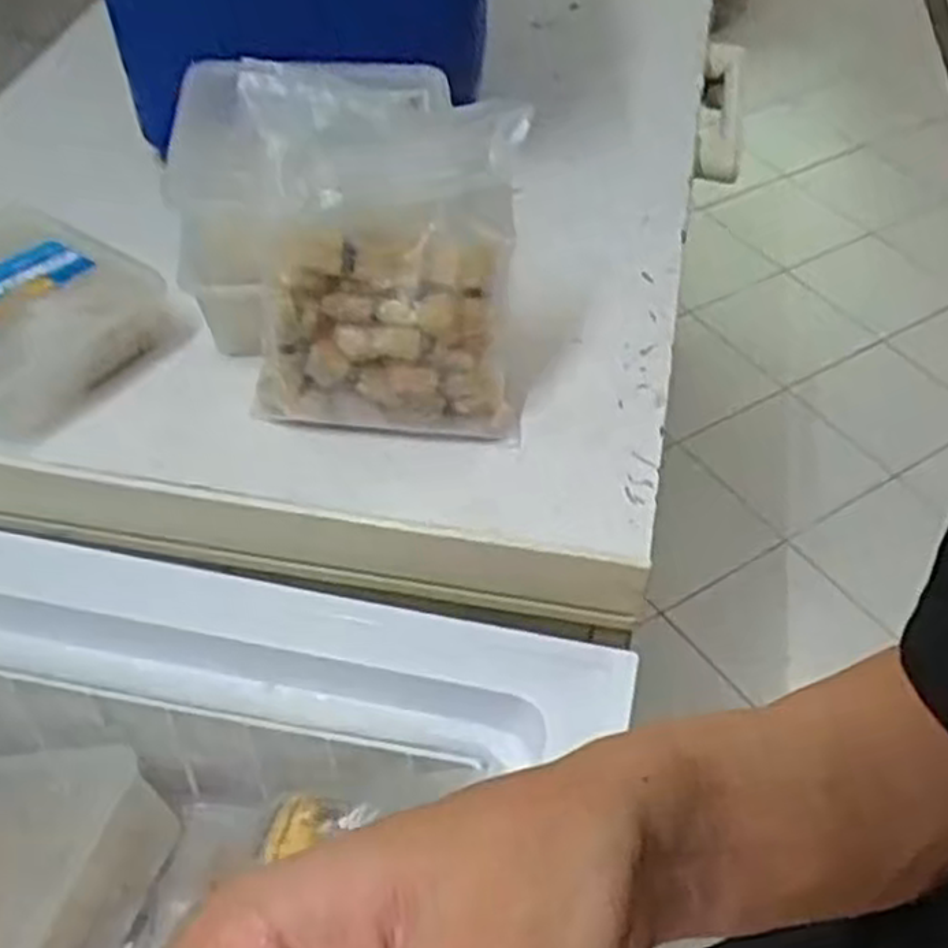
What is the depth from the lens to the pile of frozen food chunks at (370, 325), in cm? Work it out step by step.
Opposite edges: (265, 325), (504, 325)
True size across the line of sight ≈ 16.2 cm
Size in the image = 504 − 265 = 239 px
Focal length ≈ 1020 px
Distance from the camera = focal length × true size / size in the image = 1020 × 16.2 / 239 = 69.1 cm
